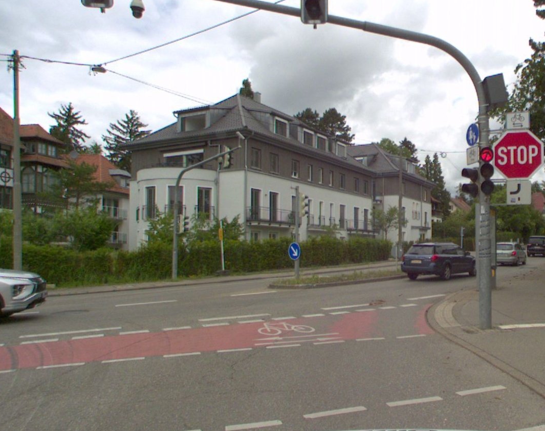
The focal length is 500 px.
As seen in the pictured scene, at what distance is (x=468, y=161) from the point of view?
8692 millimetres

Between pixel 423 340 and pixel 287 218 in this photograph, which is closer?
pixel 423 340

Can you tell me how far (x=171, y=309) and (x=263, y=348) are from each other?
5826 millimetres

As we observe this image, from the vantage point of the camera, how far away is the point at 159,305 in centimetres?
1408

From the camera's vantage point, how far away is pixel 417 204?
2481 inches

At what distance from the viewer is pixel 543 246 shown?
38.9m

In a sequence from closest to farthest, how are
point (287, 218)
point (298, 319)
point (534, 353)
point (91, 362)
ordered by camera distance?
1. point (534, 353)
2. point (91, 362)
3. point (298, 319)
4. point (287, 218)

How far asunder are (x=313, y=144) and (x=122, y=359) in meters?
40.2

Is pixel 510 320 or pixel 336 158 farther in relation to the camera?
pixel 336 158

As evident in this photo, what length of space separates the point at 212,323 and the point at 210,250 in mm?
19087

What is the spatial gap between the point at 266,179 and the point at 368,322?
99.3 ft

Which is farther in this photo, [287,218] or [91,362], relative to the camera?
[287,218]

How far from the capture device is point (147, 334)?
30.3 feet

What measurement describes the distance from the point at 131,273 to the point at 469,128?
2114cm

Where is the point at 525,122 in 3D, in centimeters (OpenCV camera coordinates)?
(450, -166, 816)

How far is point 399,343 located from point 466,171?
343 centimetres

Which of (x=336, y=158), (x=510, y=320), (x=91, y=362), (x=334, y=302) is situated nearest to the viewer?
(x=91, y=362)

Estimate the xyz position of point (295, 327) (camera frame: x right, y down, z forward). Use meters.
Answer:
(0.48, 2.03, 9.20)

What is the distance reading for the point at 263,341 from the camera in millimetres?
8035

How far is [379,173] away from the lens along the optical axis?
5359 centimetres

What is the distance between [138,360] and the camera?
23.2ft

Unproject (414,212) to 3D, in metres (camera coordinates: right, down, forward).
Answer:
(18.55, -0.50, 61.84)

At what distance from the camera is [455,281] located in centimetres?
1795
